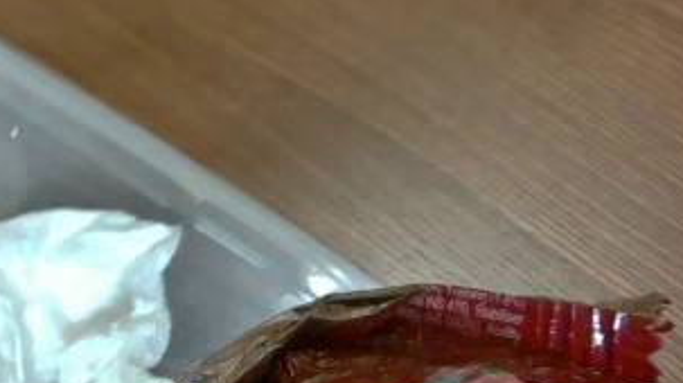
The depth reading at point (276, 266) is 0.347 m.
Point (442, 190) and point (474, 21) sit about 0.083 m from each other.
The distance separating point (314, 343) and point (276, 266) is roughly 0.264 m.
